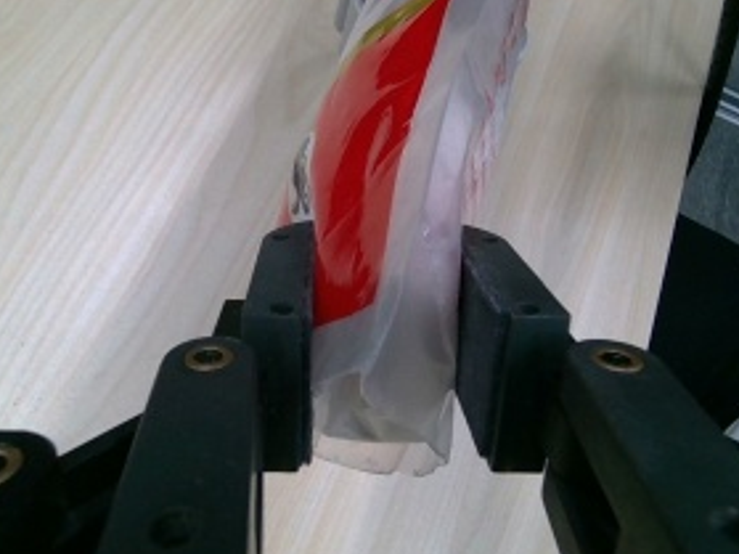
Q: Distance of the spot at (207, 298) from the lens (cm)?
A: 29.8
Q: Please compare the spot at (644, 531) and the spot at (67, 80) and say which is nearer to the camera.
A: spot at (644, 531)
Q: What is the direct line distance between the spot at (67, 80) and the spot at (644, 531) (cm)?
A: 36.9
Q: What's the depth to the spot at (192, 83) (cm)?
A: 34.3
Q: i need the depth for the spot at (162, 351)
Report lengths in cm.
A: 28.4
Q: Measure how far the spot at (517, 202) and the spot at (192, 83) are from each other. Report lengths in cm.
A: 21.0
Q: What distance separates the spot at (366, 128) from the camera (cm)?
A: 10.6
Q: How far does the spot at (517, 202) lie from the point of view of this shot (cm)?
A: 35.3
